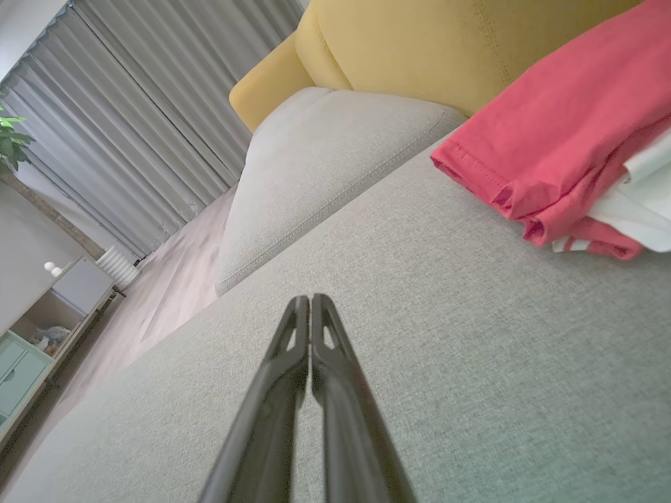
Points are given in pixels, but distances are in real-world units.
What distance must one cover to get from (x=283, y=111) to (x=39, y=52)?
8.633 feet

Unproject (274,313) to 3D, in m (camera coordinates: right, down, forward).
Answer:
(-0.056, 0.057, 0.309)

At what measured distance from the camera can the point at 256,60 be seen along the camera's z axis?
324.9cm

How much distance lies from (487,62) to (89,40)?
3.738 metres

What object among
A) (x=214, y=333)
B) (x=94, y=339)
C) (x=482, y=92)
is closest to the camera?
(x=214, y=333)

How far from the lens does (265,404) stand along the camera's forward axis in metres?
0.065

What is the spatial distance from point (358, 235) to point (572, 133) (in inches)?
6.96

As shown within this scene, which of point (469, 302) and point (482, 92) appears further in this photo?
point (482, 92)

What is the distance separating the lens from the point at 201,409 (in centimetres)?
26.2

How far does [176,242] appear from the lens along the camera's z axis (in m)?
3.256

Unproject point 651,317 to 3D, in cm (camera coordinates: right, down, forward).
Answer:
(12.9, 2.7, 14.5)

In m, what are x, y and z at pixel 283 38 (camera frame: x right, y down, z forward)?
(-0.476, -1.923, 3.221)

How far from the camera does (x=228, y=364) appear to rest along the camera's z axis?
0.951 ft

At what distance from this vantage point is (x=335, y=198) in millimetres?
597

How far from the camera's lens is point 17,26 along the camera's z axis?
273.5 cm

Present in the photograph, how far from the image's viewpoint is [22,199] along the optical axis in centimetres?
284.8

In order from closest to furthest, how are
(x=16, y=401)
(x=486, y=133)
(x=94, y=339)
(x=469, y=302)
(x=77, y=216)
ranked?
1. (x=469, y=302)
2. (x=486, y=133)
3. (x=16, y=401)
4. (x=94, y=339)
5. (x=77, y=216)

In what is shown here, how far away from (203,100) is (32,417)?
2.923m

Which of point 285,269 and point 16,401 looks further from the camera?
point 16,401

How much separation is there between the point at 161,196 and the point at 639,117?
3.962 meters

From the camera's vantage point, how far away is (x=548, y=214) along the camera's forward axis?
6.75 inches

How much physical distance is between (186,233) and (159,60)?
1.568 m

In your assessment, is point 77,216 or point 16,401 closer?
point 16,401
